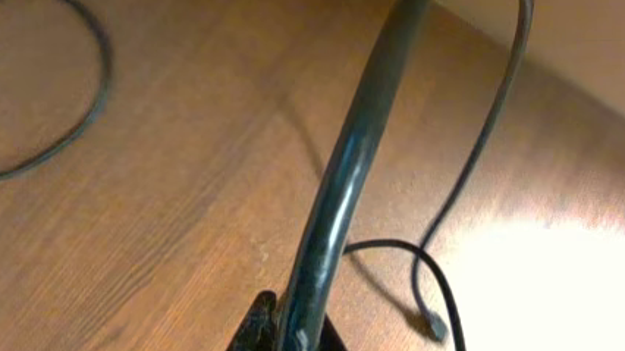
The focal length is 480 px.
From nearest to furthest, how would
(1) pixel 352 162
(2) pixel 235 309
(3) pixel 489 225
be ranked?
(1) pixel 352 162 → (2) pixel 235 309 → (3) pixel 489 225

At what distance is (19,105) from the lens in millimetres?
384

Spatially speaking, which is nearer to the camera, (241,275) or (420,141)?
(241,275)

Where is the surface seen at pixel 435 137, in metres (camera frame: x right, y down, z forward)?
(0.103, -0.033, 0.407)

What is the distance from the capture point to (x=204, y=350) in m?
0.369

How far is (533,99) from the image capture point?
1.375 ft

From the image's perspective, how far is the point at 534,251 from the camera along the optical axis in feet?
1.313

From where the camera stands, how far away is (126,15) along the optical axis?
0.402m

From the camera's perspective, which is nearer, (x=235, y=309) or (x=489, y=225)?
(x=235, y=309)

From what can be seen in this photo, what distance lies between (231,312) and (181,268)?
52mm

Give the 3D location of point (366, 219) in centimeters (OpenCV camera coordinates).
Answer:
(4.3, 3.5, 39.3)

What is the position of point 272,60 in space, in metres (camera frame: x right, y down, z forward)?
(-0.035, -0.099, 0.406)

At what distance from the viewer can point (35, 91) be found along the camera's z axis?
38.7cm

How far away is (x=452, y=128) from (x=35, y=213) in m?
0.351

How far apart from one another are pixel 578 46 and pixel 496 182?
12.5cm

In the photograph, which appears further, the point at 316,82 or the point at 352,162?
the point at 316,82

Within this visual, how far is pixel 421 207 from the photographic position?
1.306ft

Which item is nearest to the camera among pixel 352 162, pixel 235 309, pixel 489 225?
pixel 352 162

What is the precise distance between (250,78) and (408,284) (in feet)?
0.702

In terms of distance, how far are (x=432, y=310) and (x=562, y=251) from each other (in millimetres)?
120

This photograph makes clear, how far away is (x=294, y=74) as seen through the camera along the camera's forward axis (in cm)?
40.6

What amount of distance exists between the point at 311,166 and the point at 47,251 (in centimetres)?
22.2

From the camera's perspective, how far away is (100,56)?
1.298 feet
